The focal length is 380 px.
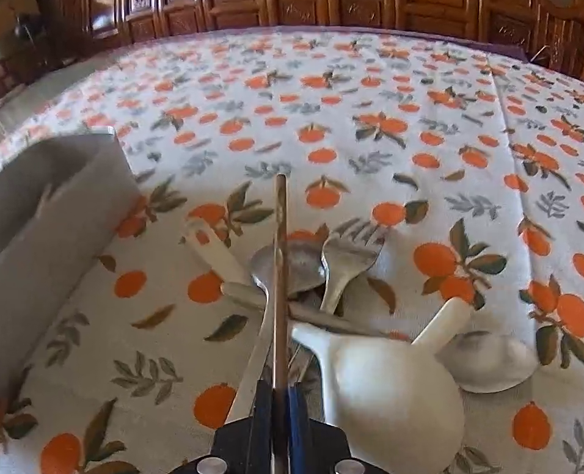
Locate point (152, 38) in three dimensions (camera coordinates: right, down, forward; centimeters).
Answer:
(-58.1, -88.8, 139.3)

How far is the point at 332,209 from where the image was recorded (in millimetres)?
229

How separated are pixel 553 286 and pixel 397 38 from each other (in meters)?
0.53

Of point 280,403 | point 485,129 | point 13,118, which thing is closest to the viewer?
point 280,403

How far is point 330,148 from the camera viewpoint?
0.933 feet

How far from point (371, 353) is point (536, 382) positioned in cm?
8.4

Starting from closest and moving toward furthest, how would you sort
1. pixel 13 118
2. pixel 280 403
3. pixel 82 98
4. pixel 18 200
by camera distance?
pixel 280 403 < pixel 18 200 < pixel 82 98 < pixel 13 118

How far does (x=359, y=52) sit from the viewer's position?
1.582ft

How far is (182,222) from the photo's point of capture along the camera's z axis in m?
0.24

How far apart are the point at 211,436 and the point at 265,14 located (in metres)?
1.40

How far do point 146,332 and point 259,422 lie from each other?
0.11 metres

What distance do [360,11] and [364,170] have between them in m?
1.10

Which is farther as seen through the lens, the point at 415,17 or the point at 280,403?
the point at 415,17

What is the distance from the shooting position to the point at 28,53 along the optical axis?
1357 millimetres

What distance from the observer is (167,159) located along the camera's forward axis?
301mm

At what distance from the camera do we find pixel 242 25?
124.8 cm

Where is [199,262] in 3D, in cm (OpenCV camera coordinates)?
(-5.2, 1.4, 20.7)

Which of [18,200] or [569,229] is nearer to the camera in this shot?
[569,229]

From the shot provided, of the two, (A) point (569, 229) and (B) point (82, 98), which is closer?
(A) point (569, 229)

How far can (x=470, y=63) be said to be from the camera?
17.83 inches

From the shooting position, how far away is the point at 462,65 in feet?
1.46

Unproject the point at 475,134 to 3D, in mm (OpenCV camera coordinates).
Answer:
(158, -95, 293)

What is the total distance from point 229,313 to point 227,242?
0.05 metres
